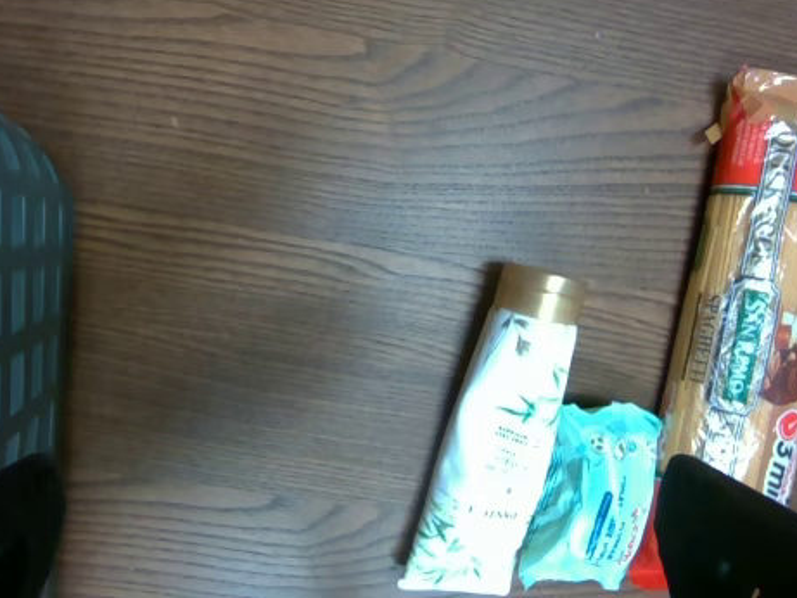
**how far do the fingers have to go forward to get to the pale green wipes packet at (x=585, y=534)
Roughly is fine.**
~16 cm

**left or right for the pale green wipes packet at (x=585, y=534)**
right

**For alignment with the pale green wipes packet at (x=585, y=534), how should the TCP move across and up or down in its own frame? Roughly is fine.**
right: 14 cm, down: 21 cm

